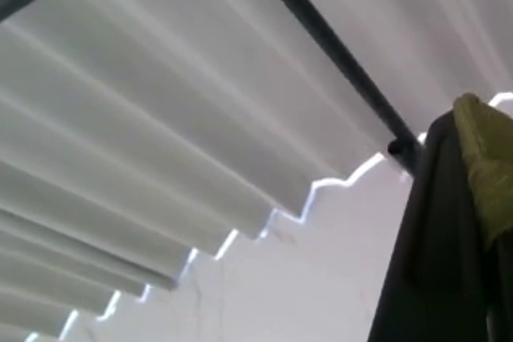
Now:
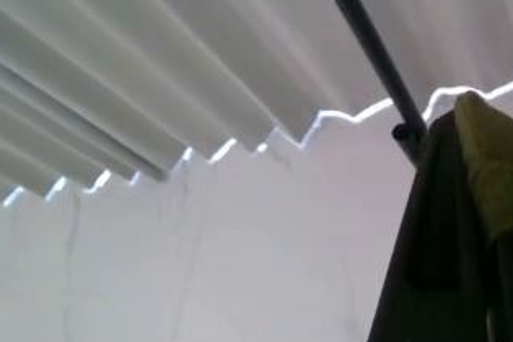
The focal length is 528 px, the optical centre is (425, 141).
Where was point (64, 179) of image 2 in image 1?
[75, 312]
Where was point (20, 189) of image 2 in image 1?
[33, 335]
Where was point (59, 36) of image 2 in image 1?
[49, 167]
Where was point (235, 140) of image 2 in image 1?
[237, 231]
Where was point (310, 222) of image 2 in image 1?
[328, 287]
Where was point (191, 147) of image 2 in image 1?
[195, 247]
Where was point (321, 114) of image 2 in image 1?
[314, 186]
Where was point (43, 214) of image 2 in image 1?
out of view
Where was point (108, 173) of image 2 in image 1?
[118, 294]
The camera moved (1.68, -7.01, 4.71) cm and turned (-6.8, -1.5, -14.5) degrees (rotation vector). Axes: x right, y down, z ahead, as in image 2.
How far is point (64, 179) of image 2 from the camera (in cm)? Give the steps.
Same point in image 1: (75, 312)
Lens distortion: too large to triangulate
Estimated depth ≈ 188.5 cm
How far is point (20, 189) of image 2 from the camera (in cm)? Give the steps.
Same point in image 1: (33, 335)
Lens distortion: too large to triangulate
Estimated depth ≈ 190.3 cm
